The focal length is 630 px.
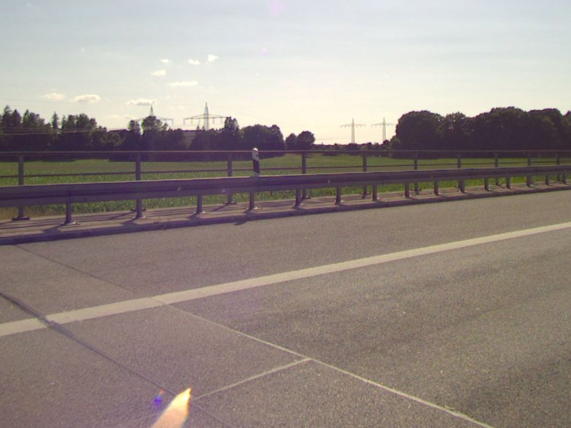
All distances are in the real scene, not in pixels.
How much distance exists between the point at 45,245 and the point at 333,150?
885cm

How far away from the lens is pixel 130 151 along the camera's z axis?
11770mm

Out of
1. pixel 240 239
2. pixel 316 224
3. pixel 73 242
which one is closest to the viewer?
pixel 73 242

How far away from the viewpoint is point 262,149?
14160mm

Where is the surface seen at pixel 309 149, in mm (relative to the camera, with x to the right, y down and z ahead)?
(570, -1496, 15216)

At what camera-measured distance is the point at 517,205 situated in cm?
1523

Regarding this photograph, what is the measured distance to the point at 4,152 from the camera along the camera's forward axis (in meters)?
10.1

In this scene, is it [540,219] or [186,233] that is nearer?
[186,233]

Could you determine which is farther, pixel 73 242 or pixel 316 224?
pixel 316 224

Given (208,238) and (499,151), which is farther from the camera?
(499,151)

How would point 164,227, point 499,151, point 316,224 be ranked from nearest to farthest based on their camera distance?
point 164,227 < point 316,224 < point 499,151

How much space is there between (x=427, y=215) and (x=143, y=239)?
611cm

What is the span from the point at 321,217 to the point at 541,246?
4022 millimetres

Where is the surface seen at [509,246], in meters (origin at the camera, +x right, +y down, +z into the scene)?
(3.14, 0.43, 9.33)

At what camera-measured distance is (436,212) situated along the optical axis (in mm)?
13385

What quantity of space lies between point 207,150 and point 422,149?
25.4ft

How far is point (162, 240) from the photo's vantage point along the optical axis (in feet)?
29.9

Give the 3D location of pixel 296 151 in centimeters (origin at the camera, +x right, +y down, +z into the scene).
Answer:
(24, -144, 1493)

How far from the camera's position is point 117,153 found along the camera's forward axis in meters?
11.5

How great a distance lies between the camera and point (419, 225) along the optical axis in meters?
11.3

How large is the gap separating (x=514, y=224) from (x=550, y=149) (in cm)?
1374

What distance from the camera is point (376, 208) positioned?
13.7 m

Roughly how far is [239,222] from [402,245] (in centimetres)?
313
